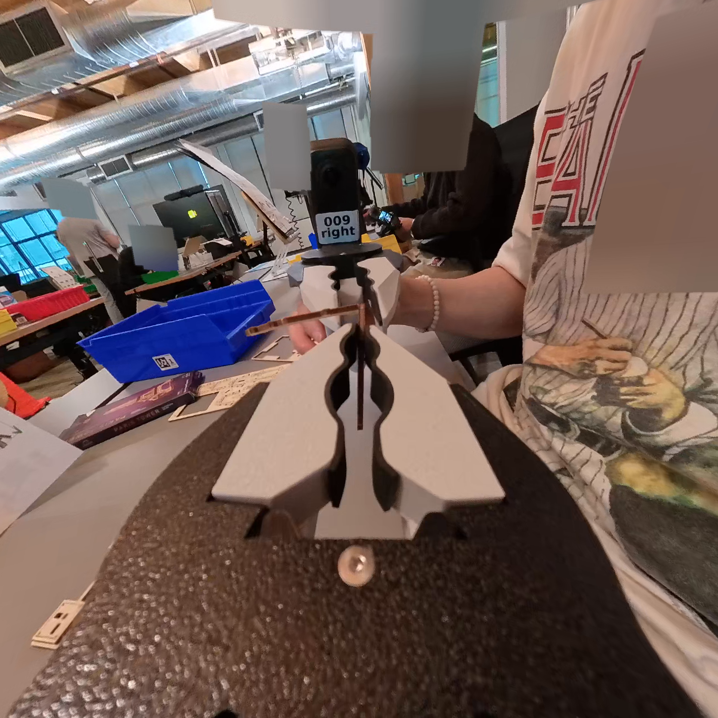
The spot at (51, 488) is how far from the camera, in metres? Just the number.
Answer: 0.352
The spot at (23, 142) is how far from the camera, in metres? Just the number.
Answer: 4.722
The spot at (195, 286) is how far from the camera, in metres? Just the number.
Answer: 3.527
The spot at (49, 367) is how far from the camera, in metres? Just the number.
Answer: 3.833
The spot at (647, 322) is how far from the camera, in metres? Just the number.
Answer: 0.188
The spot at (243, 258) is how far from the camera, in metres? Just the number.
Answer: 4.210
